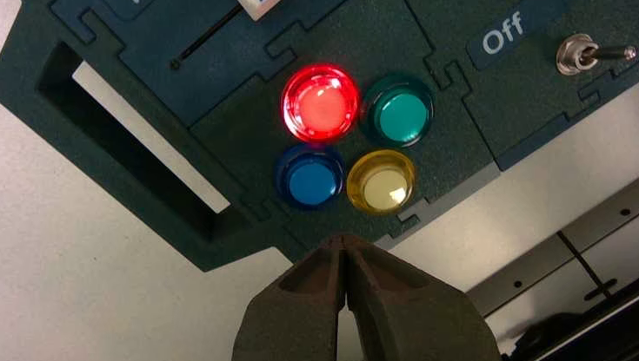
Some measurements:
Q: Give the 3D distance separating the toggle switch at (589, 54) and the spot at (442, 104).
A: 6.1 cm
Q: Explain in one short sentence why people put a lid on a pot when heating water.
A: A lid traps heat and steam, so the water boils sooner.
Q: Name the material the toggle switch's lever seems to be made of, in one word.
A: Metal
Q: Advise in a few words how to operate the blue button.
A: Press straight down gently.
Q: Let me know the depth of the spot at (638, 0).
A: 15.5 cm
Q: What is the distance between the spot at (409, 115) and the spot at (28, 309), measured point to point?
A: 32.3 cm
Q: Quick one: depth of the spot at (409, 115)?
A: 15.6 cm
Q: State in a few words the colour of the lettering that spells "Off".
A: White
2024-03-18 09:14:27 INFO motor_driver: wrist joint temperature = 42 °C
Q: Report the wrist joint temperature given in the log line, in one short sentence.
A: The wrist joint temperature is 42 °C.
